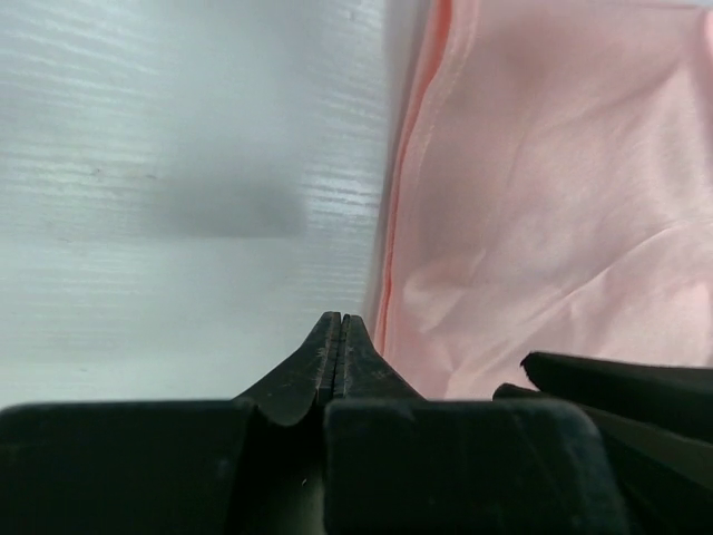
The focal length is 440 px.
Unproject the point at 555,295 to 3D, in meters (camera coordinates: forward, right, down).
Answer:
(0.230, 0.104, 0.012)

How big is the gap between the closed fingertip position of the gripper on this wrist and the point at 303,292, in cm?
4.5

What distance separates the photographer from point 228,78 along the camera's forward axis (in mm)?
138

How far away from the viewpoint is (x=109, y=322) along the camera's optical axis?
0.565ft

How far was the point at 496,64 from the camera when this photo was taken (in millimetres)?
159

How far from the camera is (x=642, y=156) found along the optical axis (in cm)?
19.7

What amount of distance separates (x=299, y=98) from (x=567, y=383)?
14.1cm

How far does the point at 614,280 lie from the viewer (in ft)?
0.77

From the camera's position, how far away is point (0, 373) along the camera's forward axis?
6.74 inches

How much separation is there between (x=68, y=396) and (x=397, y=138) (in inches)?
6.89

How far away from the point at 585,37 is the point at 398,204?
93mm

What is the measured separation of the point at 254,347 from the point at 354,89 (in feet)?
0.39

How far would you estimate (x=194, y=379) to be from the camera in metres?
0.20

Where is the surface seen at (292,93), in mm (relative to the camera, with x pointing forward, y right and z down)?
(146, -23, -61)

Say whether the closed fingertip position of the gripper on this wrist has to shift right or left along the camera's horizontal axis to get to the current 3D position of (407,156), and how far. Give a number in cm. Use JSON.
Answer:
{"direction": "right", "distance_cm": 2.4}

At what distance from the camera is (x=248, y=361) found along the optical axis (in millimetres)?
202

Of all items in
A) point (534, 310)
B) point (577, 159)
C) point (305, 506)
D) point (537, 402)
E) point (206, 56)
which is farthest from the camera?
point (534, 310)

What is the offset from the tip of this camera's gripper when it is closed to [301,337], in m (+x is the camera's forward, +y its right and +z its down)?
(0.053, -0.021, 0.013)

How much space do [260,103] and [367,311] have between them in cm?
10.1

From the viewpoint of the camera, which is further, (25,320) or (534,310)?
(534,310)

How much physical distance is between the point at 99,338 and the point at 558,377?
7.14 inches

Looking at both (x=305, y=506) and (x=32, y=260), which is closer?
(x=305, y=506)

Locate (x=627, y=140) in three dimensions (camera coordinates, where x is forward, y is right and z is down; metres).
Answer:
(0.191, 0.119, -0.059)

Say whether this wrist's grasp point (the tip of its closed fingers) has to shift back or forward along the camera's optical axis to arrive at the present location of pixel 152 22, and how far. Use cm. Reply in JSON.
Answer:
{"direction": "back", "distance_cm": 2.4}

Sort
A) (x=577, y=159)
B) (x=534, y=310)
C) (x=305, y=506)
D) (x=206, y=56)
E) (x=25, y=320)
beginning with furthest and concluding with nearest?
(x=534, y=310), (x=577, y=159), (x=25, y=320), (x=206, y=56), (x=305, y=506)

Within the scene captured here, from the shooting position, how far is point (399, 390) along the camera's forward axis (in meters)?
0.08

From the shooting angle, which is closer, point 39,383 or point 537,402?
point 537,402
